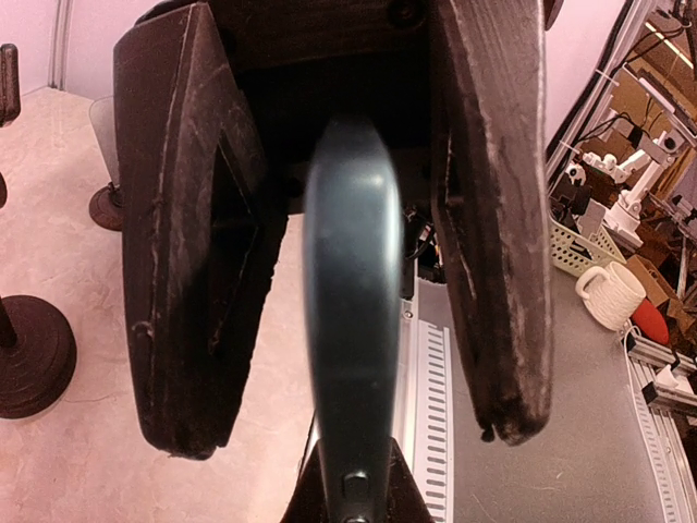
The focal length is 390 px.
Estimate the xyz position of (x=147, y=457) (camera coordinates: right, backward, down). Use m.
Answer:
(-0.142, -0.220, 0.137)

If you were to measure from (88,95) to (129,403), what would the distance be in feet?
2.40

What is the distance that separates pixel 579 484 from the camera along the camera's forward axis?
1.012ft

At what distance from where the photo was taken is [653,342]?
547mm

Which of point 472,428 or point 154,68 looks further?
point 472,428

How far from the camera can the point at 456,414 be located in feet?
1.11

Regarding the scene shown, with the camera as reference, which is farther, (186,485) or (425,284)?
(425,284)

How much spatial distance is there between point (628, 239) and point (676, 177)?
3466mm

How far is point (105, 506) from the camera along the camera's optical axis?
0.18 m

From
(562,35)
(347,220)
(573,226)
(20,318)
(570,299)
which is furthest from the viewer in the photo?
(573,226)

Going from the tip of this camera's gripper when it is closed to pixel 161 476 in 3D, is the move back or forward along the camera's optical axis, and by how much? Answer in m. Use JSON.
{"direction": "forward", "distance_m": 0.120}

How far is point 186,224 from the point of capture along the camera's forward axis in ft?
0.18

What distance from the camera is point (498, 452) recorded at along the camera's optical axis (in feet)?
1.04

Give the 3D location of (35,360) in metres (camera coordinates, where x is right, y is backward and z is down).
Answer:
(-0.236, -0.215, 0.074)

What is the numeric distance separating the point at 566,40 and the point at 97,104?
67.4 cm

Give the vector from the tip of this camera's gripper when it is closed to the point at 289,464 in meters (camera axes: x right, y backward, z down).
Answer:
(-0.046, -0.162, 0.100)

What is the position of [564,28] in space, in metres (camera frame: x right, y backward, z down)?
(0.353, -0.482, -0.382)

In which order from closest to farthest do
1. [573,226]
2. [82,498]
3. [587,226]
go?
1. [82,498]
2. [573,226]
3. [587,226]

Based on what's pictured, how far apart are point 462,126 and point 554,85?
2.164 ft

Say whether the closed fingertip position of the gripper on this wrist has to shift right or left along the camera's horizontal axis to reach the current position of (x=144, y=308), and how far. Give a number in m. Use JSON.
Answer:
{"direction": "left", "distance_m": 0.032}

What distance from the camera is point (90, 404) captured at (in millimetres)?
229

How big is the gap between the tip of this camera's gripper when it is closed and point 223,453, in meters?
0.20

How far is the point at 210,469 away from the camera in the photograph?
23.2cm

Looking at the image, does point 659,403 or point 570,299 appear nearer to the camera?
point 659,403

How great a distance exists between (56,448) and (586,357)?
62.5 cm

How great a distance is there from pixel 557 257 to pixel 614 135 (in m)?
0.25

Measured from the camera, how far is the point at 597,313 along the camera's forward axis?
0.56m
